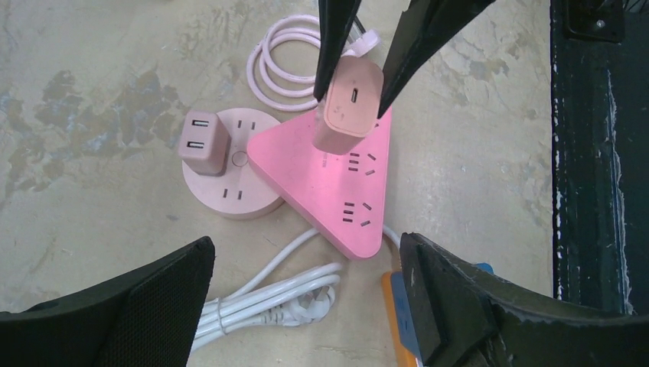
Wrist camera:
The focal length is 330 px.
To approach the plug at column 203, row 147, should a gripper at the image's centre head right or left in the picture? Left
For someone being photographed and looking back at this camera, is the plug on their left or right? Right
